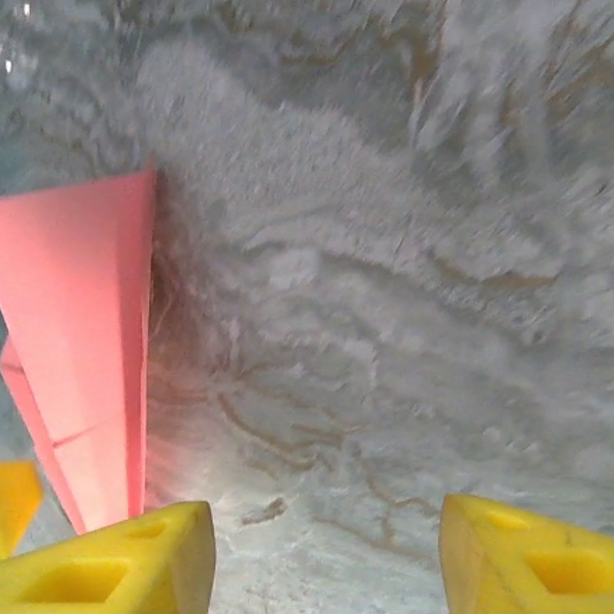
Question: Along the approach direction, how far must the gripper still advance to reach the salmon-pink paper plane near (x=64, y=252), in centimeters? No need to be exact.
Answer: 16 cm in the pointing direction.

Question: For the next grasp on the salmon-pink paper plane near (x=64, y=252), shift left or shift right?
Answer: From what I can see, left.

